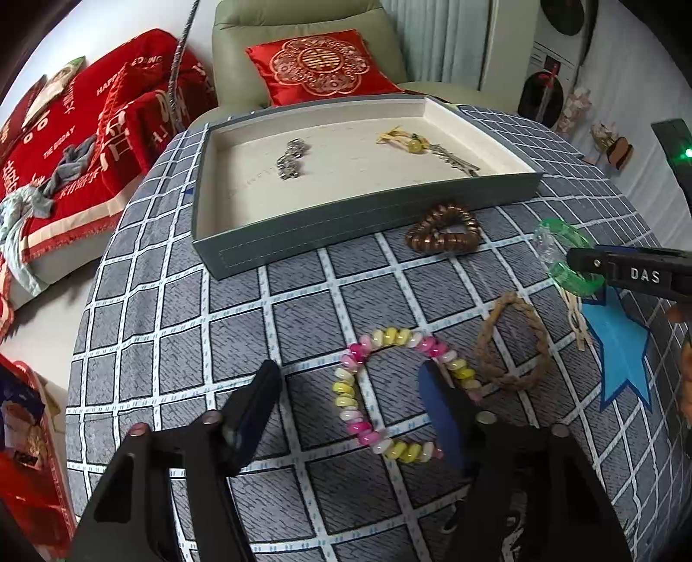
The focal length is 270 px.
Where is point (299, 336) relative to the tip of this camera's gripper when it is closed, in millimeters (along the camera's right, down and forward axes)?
(-25, -13, 4)

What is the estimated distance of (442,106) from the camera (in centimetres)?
27.0

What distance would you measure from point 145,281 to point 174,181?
5.72 inches

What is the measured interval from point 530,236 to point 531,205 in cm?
5.3

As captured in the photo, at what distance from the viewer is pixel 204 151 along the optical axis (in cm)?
19.7

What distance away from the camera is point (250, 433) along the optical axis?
0.075 m

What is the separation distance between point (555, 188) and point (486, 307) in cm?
23.2

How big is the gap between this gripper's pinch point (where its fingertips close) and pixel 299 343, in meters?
0.027

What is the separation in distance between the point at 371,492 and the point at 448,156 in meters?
0.274

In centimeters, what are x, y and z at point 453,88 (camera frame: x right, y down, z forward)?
(36.0, -71.9, 66.6)

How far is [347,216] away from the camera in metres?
0.152

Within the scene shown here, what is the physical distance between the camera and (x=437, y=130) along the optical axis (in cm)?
28.2

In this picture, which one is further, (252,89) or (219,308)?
(252,89)

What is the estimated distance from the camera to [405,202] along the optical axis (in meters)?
0.158

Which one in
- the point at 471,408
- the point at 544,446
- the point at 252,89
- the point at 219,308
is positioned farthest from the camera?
the point at 252,89

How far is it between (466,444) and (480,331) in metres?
0.082

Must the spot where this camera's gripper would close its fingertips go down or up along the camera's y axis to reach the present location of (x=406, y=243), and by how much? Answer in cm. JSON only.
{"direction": "up", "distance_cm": 6.7}

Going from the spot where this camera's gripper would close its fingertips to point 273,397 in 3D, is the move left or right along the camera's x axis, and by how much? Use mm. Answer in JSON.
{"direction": "left", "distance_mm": 31}

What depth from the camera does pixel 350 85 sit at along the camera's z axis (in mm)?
621

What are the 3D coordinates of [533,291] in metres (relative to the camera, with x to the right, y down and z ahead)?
(0.125, -0.003, 0.150)

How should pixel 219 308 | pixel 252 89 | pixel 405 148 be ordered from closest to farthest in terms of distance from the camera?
pixel 219 308 < pixel 405 148 < pixel 252 89

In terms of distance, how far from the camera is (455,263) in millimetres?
161

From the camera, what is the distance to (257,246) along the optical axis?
14.5cm

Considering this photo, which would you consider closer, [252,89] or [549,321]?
[549,321]

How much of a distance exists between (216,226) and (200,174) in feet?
0.163

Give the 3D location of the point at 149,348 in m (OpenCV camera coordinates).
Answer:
(-0.124, 0.033, 0.130)
